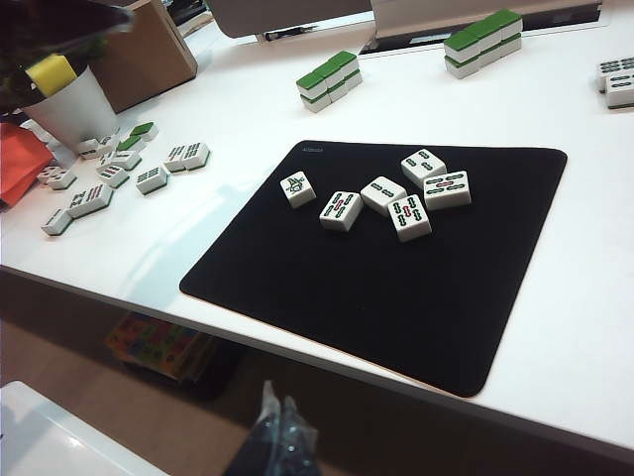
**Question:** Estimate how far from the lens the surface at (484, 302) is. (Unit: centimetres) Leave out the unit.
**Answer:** 38.2

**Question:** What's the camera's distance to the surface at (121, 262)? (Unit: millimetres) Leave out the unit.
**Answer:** 627

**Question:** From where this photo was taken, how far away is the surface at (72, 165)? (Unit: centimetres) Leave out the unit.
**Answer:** 95.5

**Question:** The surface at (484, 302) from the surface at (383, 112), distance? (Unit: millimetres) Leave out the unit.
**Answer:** 364

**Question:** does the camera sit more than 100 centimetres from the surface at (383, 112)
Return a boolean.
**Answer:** False

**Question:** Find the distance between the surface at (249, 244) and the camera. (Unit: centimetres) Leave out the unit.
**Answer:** 55.1

